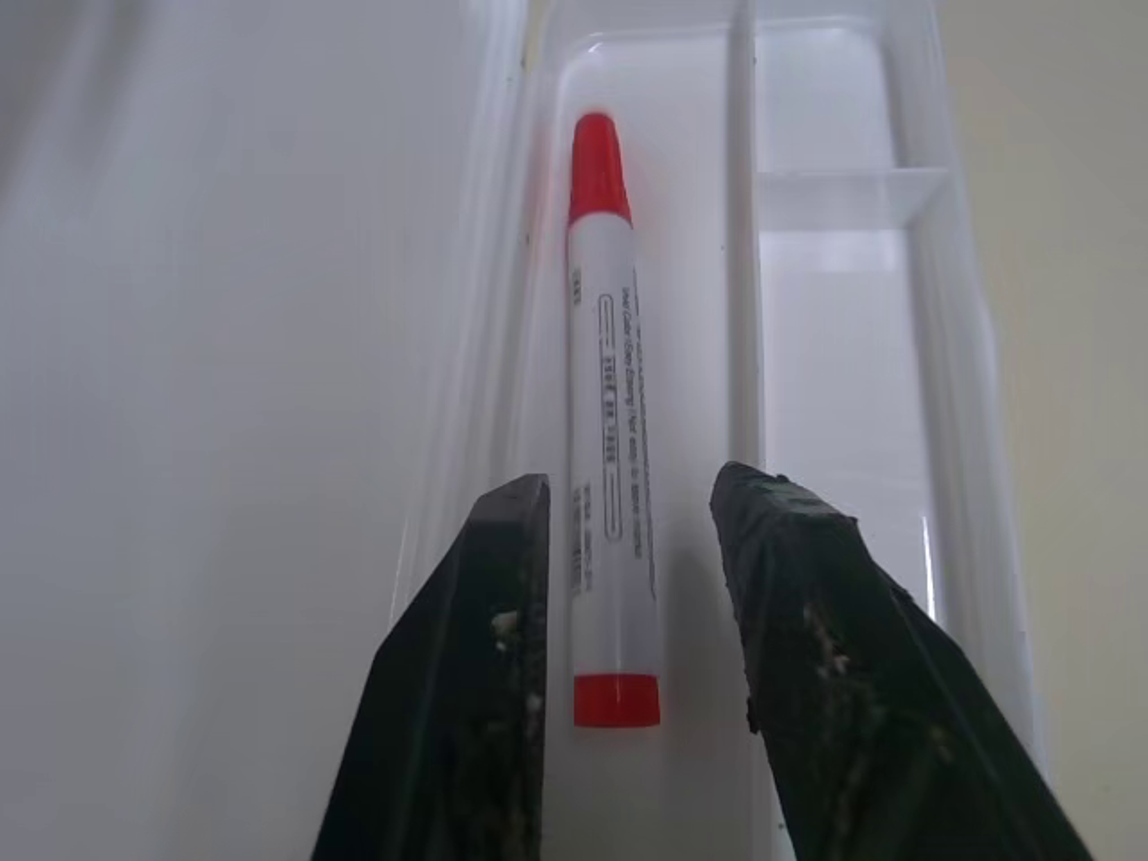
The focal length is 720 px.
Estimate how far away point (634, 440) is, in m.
0.126
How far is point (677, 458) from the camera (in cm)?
13.1
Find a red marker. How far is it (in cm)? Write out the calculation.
Position in the image: (612, 547)
Endpoints: (570, 421), (644, 419)
Apparent size = √((644 - 570)² + (421 - 419)²) = 74 px
Physical size ≈ 1.3 cm
Distance from the camera = focal length · physical size / apparent size = 720 · 1.3 / 74 = 12.6 cm
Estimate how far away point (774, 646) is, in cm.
7.7
